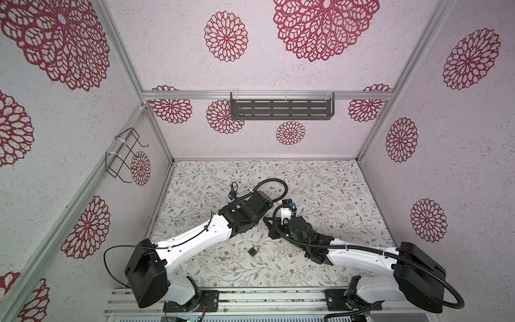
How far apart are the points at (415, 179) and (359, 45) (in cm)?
60.8
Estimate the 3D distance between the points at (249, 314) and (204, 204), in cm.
53.4
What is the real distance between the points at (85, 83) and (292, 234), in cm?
83.2
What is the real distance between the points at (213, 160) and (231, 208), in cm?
71.5
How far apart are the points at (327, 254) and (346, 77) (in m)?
0.78
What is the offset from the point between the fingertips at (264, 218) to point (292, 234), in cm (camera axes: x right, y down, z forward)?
8.2, 1.9, -17.0
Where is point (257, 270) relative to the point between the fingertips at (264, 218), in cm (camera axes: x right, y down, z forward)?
-2.7, 22.1, 2.5
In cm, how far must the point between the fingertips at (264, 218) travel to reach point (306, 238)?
22.9
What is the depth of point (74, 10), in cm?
61.8
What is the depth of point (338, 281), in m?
0.80
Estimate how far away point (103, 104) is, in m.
0.73
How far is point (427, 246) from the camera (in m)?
0.80
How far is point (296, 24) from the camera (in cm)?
74.8
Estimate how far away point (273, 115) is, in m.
0.95
